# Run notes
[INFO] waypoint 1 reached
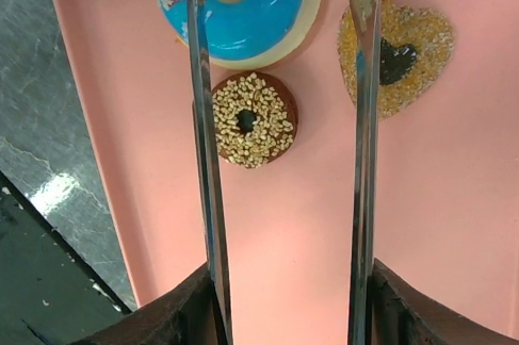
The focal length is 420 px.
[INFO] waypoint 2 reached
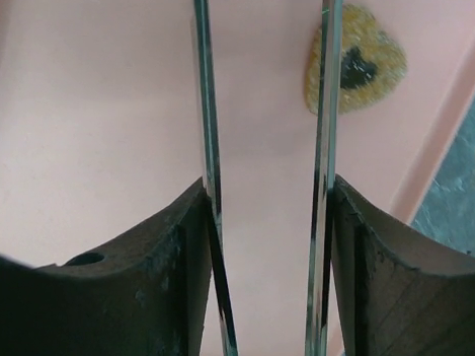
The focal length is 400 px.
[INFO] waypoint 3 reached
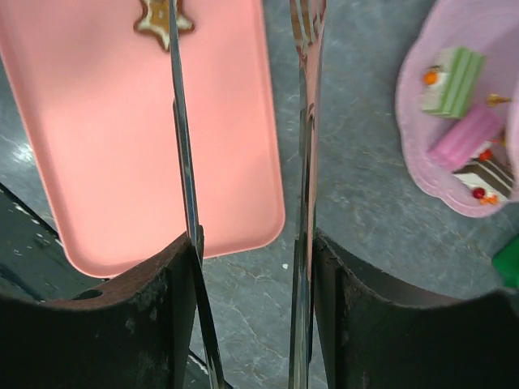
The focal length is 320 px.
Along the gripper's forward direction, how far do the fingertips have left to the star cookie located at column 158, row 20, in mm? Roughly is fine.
In the gripper's forward direction, the gap from the tips to the star cookie located at column 158, row 20 measures 207 mm.

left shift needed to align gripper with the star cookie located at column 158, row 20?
yes

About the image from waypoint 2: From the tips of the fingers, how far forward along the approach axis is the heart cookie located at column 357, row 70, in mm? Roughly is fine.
The forward offset of the heart cookie located at column 357, row 70 from the gripper's fingertips along the tool axis is 59 mm.

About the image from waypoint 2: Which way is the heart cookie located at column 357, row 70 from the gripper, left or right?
With the gripper as reference, the heart cookie located at column 357, row 70 sits to the right.

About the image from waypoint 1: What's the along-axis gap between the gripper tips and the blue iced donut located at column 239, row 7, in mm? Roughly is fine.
The forward offset of the blue iced donut located at column 239, row 7 from the gripper's fingertips along the tool axis is 86 mm.

